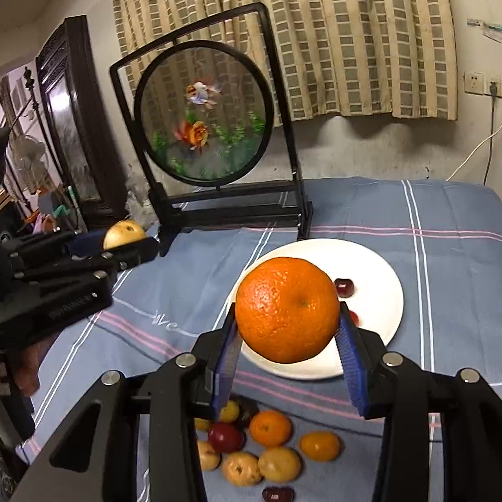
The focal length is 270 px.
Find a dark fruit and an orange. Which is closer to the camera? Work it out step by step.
Dark fruit: at (225, 439), depth: about 23.0 cm
Orange: at (288, 306), depth: about 9.5 cm
Compare the depths: 9.5 < 23.0
Closer to the camera: orange
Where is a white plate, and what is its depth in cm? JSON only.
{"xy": [376, 300], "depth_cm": 37.3}
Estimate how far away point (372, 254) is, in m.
0.419
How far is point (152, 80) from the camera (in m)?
0.397
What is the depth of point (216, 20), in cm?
31.5
